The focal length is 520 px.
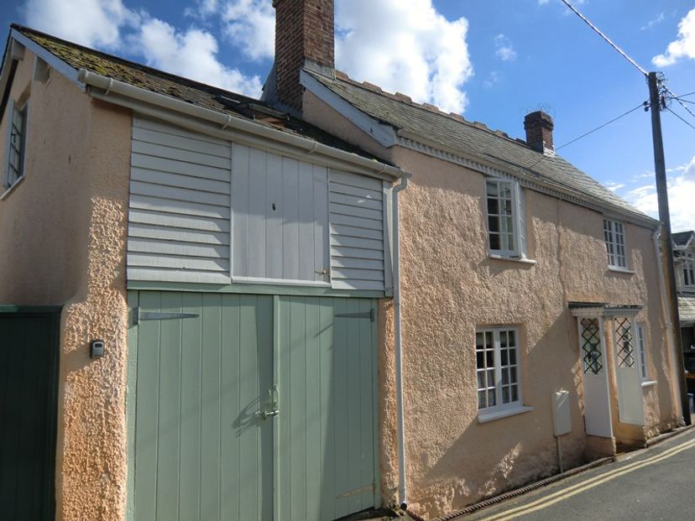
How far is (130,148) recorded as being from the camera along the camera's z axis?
4930mm

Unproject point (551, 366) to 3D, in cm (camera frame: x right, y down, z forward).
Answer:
(385, 200, 973)

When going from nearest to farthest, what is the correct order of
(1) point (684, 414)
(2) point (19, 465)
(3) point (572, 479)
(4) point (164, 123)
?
(2) point (19, 465) → (4) point (164, 123) → (3) point (572, 479) → (1) point (684, 414)

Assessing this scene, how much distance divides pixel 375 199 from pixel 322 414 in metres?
2.90

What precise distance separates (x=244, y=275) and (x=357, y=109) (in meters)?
3.75

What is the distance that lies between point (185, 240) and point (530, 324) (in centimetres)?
674

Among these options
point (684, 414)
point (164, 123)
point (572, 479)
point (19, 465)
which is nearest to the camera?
point (19, 465)

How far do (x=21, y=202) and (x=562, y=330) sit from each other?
9501mm

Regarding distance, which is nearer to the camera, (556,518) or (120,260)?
(120,260)

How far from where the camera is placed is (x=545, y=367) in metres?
9.59

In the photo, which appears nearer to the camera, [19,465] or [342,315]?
[19,465]

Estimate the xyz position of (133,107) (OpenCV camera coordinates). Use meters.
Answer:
(-2.04, -1.46, 4.91)

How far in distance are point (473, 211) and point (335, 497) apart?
197 inches

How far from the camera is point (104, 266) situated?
463cm

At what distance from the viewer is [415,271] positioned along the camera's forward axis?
7422 mm

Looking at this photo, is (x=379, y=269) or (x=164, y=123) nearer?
(x=164, y=123)

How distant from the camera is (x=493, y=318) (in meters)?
8.70

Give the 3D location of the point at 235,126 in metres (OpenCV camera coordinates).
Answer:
(-1.19, -1.43, 5.48)

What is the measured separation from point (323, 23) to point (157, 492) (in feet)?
27.4

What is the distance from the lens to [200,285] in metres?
5.13

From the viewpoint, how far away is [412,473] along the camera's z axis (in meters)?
6.86

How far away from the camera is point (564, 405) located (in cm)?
971

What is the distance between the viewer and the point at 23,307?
14.3 feet
